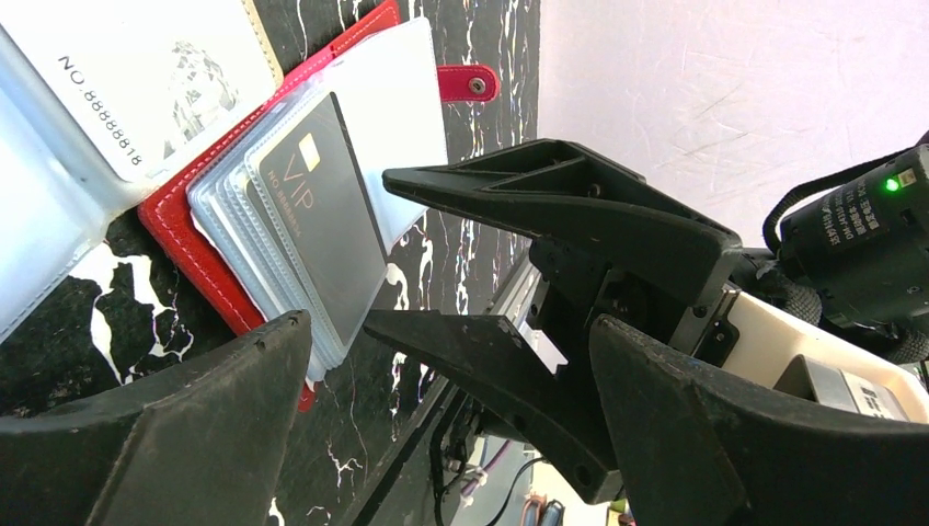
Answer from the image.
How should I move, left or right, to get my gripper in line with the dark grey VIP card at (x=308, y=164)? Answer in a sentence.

Relative to the end effector, the dark grey VIP card at (x=308, y=164) falls on the left.

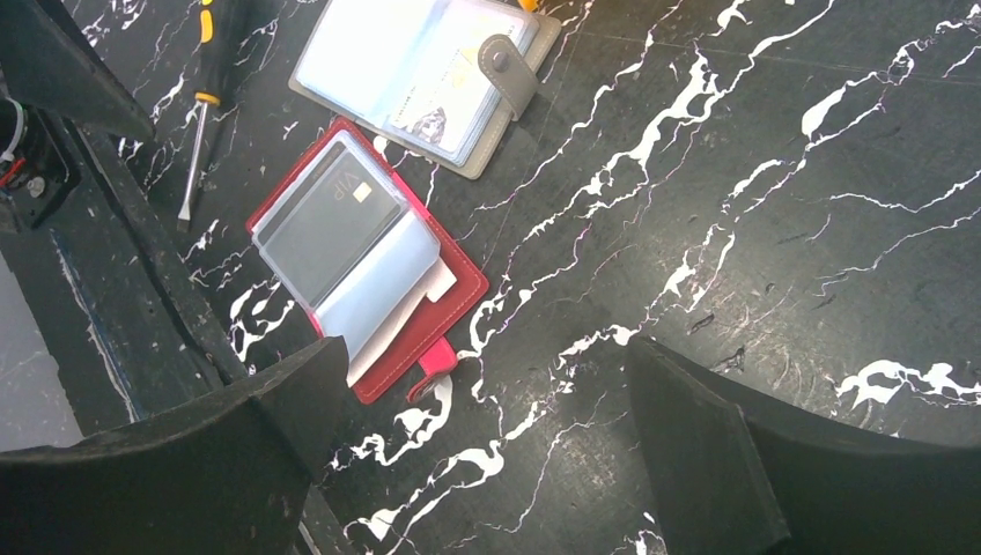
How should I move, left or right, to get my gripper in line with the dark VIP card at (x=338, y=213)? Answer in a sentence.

Relative to the end effector, the dark VIP card at (x=338, y=213) falls on the left.

